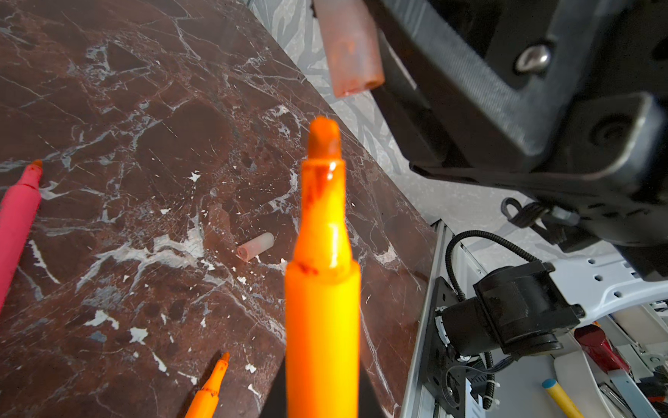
Input: Compared with the point at (519, 323), is the point at (34, 182) farther from the camera?
Output: no
Input: how far behind the cap at (350, 44), depth-wise, is the point at (184, 282) (centimetres)?
Output: 12.7
Input: Camera-wise, the point at (41, 118) or the orange pen at (321, 300), which is closer?
Output: orange pen at (321, 300)
Input: How much distance separates the camera from the point at (501, 342) (centimetres)?
Output: 30.1
